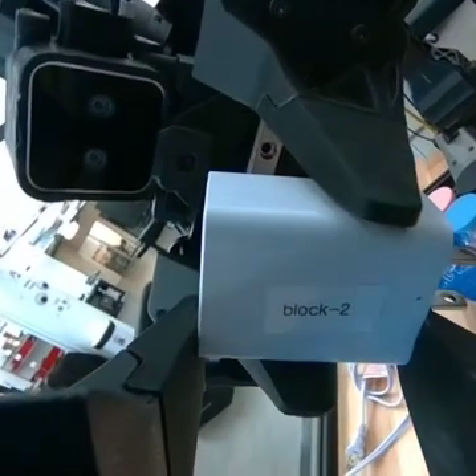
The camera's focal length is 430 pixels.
- gap between jaw tips and the white charger?
- 3.2 centimetres
